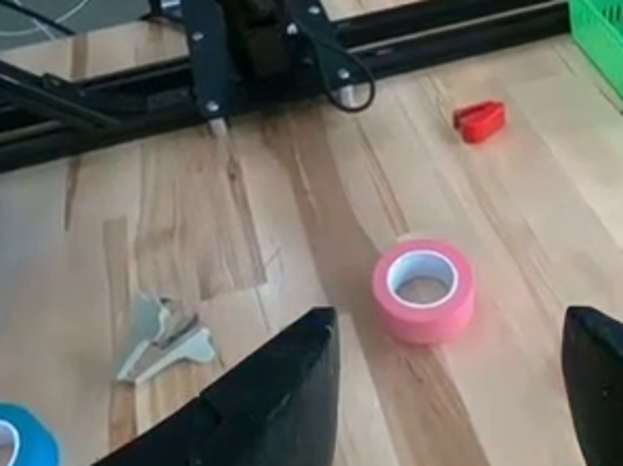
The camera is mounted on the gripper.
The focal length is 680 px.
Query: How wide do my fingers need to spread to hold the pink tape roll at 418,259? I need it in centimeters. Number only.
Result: 5.9
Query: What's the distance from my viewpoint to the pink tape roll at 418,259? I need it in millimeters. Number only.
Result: 423
